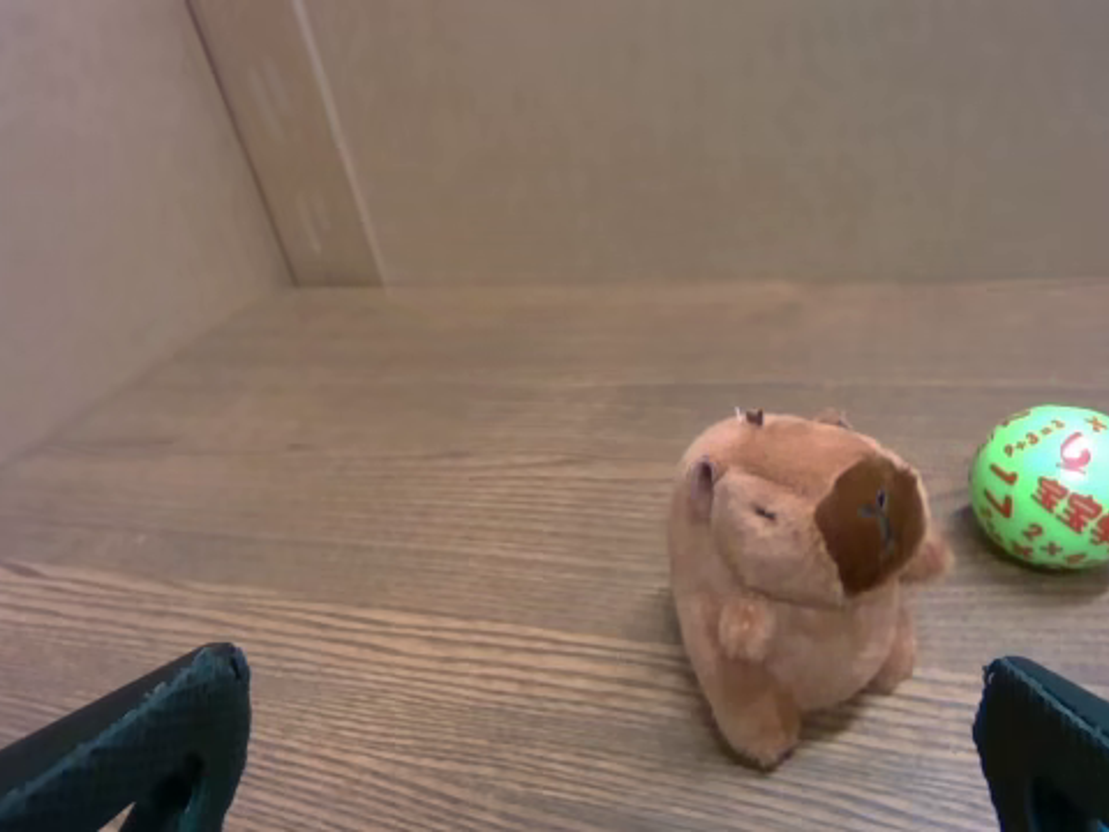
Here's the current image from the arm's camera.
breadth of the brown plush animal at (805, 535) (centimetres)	8.8
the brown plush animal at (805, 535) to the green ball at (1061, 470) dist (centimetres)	13.2
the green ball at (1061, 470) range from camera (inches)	10.9
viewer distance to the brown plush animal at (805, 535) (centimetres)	21.0
